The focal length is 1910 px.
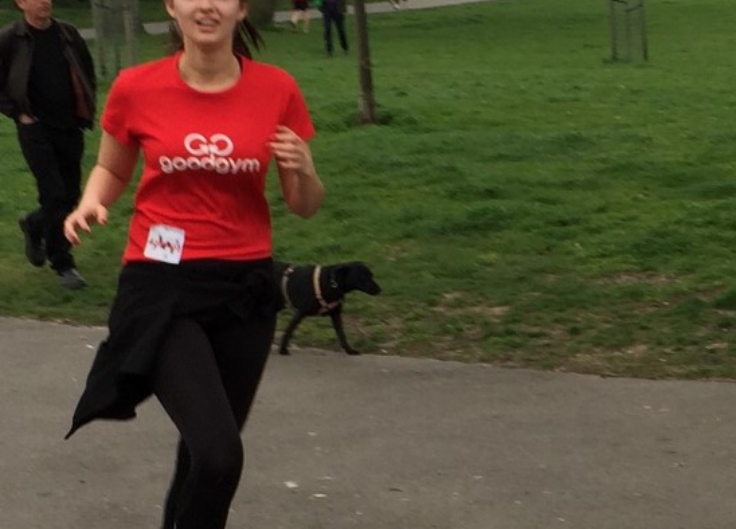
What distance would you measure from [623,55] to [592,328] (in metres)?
19.6

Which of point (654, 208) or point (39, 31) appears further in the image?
point (654, 208)

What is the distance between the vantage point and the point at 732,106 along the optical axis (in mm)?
20036

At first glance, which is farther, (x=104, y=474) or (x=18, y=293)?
(x=18, y=293)

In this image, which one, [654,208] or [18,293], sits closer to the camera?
[18,293]

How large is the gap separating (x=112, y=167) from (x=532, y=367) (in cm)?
447

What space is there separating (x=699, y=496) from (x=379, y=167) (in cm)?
977

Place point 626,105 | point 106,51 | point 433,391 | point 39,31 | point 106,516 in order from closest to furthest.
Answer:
point 106,516
point 433,391
point 39,31
point 626,105
point 106,51

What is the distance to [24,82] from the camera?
1131 centimetres

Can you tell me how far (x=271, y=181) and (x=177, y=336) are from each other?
10837 mm

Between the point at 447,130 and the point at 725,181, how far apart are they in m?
4.44

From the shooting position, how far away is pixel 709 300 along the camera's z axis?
10734mm

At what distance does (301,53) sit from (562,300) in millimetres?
23485

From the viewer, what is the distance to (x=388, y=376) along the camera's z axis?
29.9 ft

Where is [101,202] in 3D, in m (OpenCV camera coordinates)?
(-0.71, -0.17, 5.11)

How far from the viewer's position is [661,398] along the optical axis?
837cm

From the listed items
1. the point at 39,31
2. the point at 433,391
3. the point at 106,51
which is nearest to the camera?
the point at 433,391

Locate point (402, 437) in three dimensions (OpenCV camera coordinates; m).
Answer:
(0.14, 0.70, 7.78)

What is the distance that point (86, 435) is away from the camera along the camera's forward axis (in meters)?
7.97

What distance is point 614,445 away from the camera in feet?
24.7

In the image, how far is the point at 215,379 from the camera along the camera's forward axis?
499 centimetres

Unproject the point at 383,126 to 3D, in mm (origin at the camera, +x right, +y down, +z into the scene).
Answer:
(154, -1366, 19041)

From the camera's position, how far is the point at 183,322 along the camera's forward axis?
5.00 metres
